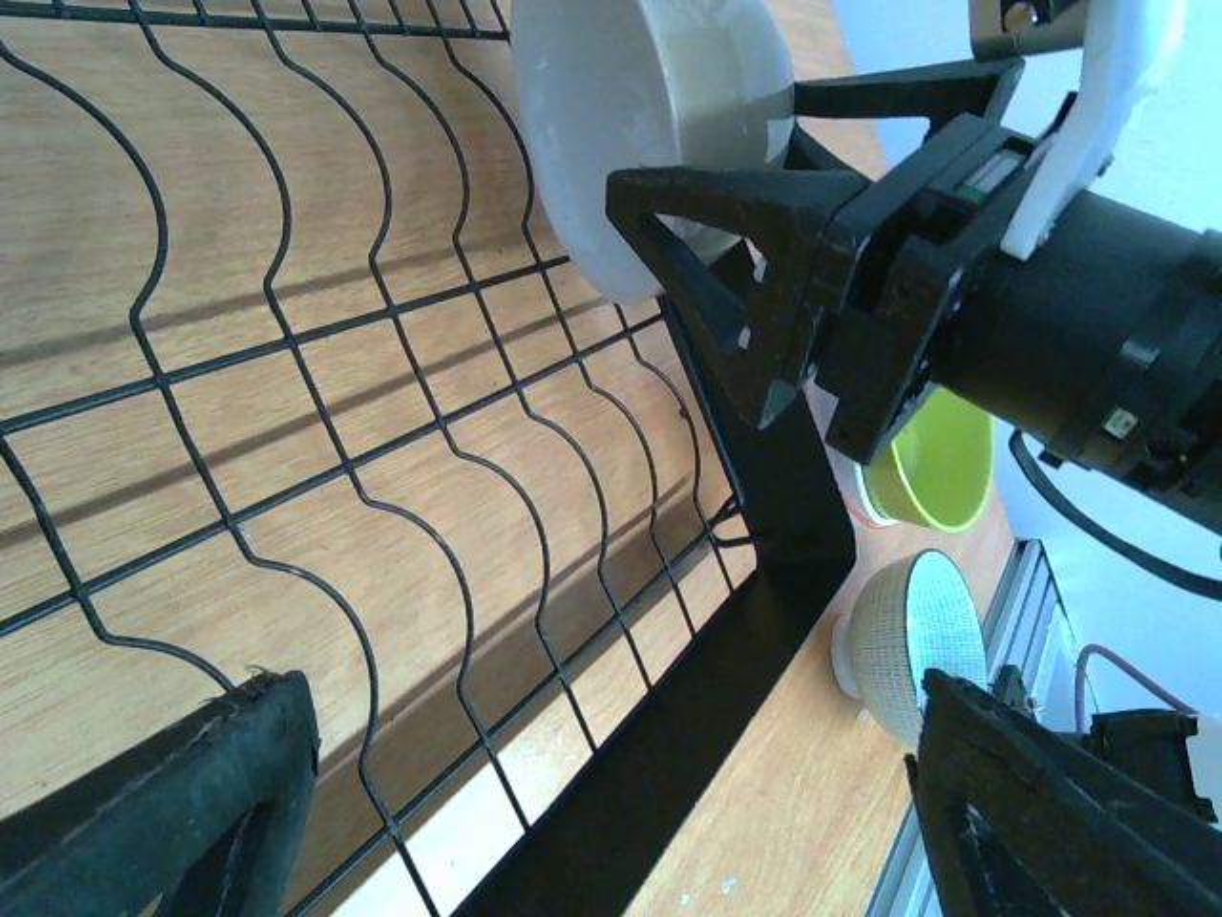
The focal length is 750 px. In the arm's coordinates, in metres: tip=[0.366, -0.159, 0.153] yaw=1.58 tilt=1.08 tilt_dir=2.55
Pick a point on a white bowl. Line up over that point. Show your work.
White bowl: pixel (676, 77)
Spot straight below the gripper: (203, 720)
Gap right in the picture ≈ 0.046 m
Gap up in the picture ≈ 0.162 m
Picture right, in the arm's axes = (cos(yaw), sin(yaw)) = (cos(1.58), sin(1.58)) = (-0.009, 1.000)
Picture up, in the arm's axes = (-sin(yaw), cos(yaw)) = (-1.000, -0.009)
Move = gap right · picture right + gap up · picture up = 0.046 · (-0.009, 1.000) + 0.162 · (-1.000, -0.009) = (-0.162, 0.045) m
Target = tip + move = (0.366, -0.159) + (-0.162, 0.045) = (0.204, -0.114) m
Length of the move = √((-0.162)² + 0.045²) = 0.168 m
Lined up to begin with (within 0.02 m)? 0.168 ≥ 0.02, so no
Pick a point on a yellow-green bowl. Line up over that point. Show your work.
Yellow-green bowl: pixel (930, 478)
Spot straight below the gripper: (203, 720)
Gap right in the picture ≈ 0.304 m
Gap up in the picture ≈ 0.124 m
Picture right, in the arm's axes = (cos(yaw), sin(yaw)) = (cos(1.58), sin(1.58)) = (-0.009, 1.000)
Picture up, in the arm's axes = (-sin(yaw), cos(yaw)) = (-1.000, -0.009)
Move = gap right · picture right + gap up · picture up = 0.304 · (-0.009, 1.000) + 0.124 · (-1.000, -0.009) = (-0.127, 0.303) m
Target = tip + move = (0.366, -0.159) + (-0.127, 0.303) = (0.239, 0.144) m
Length of the move = √((-0.127)² + 0.303²) = 0.329 m
Lined up to begin with (within 0.02 m)? 0.329 ≥ 0.02, so no
